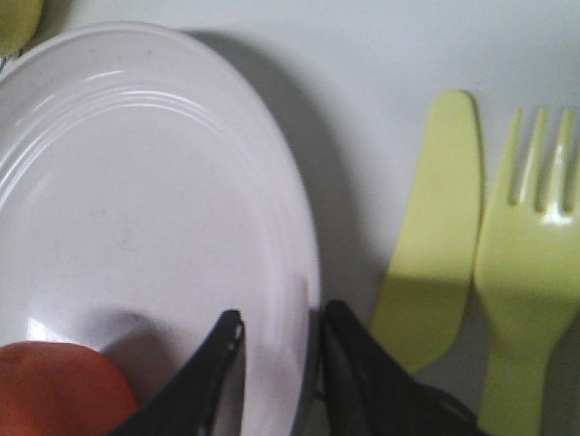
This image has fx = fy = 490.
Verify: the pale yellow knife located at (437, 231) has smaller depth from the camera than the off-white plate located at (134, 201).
yes
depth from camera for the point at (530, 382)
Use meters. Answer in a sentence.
The point at (530, 382) has a depth from the camera of 0.118 m.
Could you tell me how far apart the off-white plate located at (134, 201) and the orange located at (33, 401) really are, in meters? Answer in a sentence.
A string stretched from the off-white plate located at (134, 201) to the orange located at (33, 401) would measure 0.078 m.
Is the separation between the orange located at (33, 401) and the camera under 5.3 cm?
no
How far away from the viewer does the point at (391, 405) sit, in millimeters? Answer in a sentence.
Relative to the camera, the point at (391, 405) sits at a depth of 74 mm.
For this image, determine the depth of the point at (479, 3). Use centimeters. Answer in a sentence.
From the lens, the point at (479, 3) is about 14.7 cm away.
